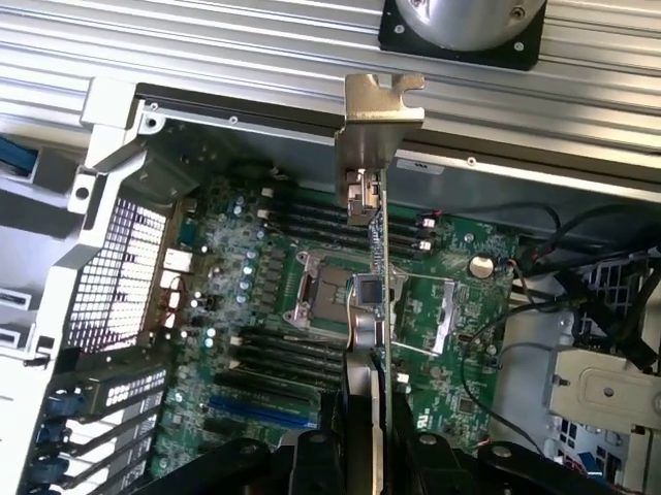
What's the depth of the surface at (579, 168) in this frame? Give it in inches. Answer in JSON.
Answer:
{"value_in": 8.7}
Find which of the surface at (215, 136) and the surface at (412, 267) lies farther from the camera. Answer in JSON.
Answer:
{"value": "surface at (412, 267)"}
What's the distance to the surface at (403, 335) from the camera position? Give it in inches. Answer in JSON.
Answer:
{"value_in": 14.2}
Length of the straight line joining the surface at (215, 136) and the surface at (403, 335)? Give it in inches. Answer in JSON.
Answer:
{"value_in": 8.9}
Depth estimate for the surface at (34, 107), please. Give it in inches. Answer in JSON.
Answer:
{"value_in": 17.3}
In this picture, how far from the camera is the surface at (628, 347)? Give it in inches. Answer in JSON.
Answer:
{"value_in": 10.7}
